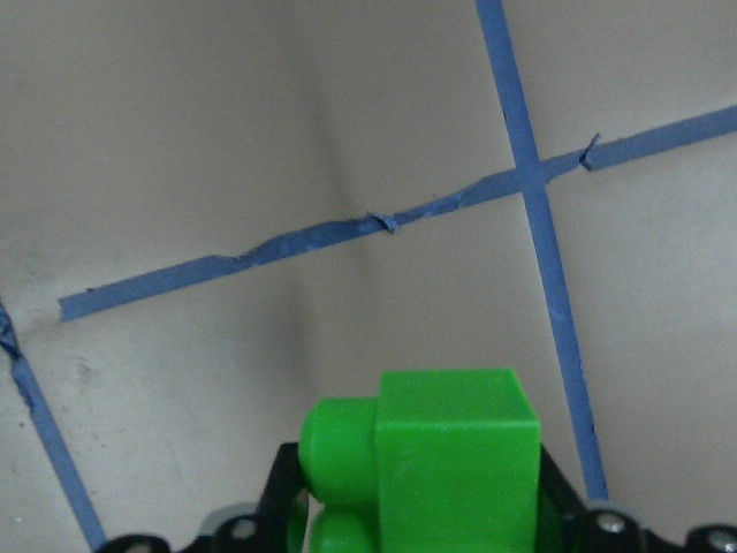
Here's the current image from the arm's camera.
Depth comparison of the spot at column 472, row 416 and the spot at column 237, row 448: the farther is the spot at column 237, row 448.
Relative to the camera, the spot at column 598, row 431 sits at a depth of 24.6 cm.
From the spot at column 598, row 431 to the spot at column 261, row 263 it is 17.0 cm.
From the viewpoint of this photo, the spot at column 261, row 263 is 22.9 cm away.
